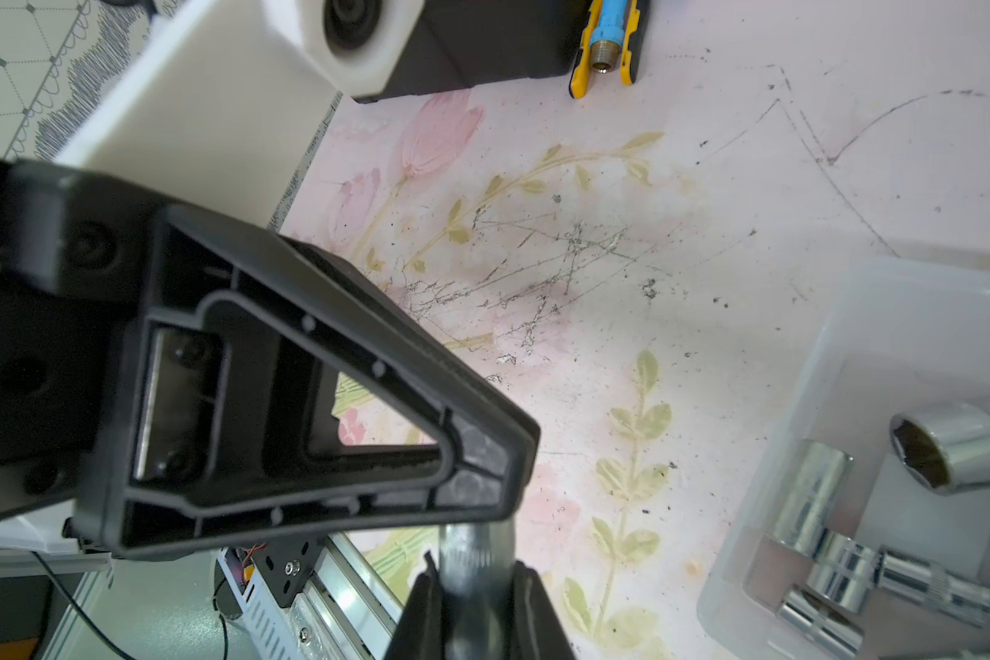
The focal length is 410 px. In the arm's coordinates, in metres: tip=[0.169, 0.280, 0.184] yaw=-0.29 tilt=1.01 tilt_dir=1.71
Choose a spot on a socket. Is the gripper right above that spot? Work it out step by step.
Socket: at (475, 602)
Where the gripper would land: (473, 591)
Gap right in the picture: about 0.007 m
Gap up in the picture: about 0.000 m
Picture right, in the arm's axes = (cos(yaw), sin(yaw)) = (cos(-0.29), sin(-0.29)) = (0.958, -0.286)
Picture up, in the arm's axes = (-sin(yaw), cos(yaw)) = (0.286, 0.958)
Move = gap right * picture right + gap up * picture up = 0.007 * (0.958, -0.286) + 0.000 * (0.286, 0.958) = (0.007, -0.002) m
New position = tip + move = (0.169, 0.280) + (0.007, -0.002) = (0.176, 0.278) m
Length of the move = sqrt(0.007^2 + (-0.002)^2) = 0.007 m
Lined up (within 0.02 m)? 0.007 < 0.02, so yes
